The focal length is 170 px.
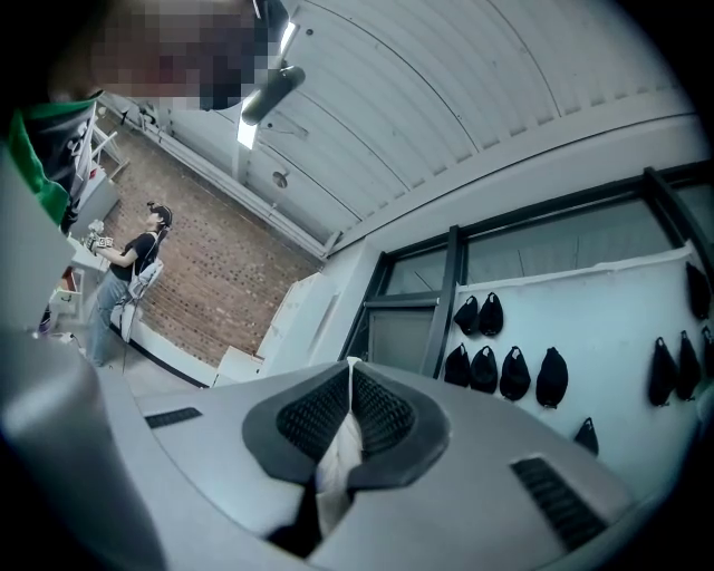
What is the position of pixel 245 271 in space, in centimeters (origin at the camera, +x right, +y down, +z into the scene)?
(-154.6, -11.0, 217.5)

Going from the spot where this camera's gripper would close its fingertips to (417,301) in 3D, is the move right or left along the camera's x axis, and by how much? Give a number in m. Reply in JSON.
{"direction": "right", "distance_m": 0.498}

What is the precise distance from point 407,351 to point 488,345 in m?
0.653

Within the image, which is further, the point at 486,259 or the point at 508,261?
the point at 486,259

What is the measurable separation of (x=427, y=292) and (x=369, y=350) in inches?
34.40

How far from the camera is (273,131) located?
137.2cm

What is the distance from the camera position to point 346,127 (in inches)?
47.32

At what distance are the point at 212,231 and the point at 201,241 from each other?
214mm

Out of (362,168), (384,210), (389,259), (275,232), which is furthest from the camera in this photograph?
(275,232)

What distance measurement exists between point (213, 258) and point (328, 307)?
5.871 feet

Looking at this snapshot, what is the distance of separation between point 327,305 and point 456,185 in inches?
61.18

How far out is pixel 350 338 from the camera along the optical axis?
164.9cm

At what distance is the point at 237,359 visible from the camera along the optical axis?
60.08 inches

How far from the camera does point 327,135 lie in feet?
4.313

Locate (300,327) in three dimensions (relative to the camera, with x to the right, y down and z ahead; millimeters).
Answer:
(-476, 431, 1438)

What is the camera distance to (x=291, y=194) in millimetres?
2213

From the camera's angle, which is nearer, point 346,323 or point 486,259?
point 486,259

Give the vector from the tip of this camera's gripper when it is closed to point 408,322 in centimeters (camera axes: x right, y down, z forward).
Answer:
(48.3, 32.5, 128.5)

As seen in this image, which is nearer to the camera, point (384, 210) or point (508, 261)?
point (508, 261)

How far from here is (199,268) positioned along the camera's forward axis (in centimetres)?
180.6

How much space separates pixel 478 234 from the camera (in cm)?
125.0

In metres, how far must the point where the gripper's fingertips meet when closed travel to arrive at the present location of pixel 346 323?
1.635

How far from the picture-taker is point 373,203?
1893 mm

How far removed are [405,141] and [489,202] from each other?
84.3 centimetres

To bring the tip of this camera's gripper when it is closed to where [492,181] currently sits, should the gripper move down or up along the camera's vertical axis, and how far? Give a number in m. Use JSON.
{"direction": "up", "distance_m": 0.744}

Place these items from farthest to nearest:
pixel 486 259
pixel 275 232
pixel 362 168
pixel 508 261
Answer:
pixel 275 232, pixel 362 168, pixel 486 259, pixel 508 261

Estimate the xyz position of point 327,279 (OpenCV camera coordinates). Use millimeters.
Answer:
(-263, 1, 1657)
